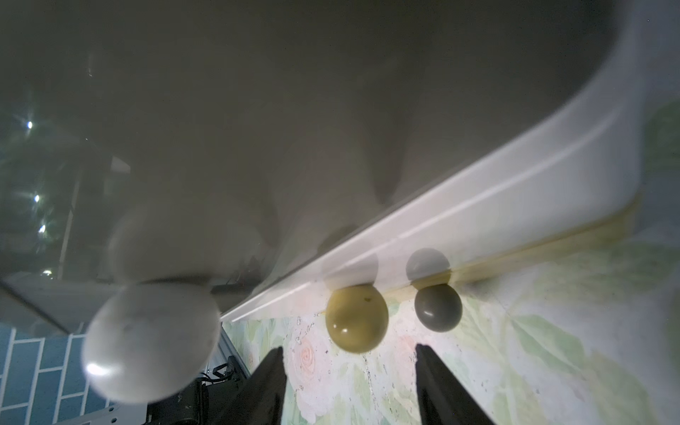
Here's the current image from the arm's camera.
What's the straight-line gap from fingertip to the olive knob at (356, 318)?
1.6 centimetres
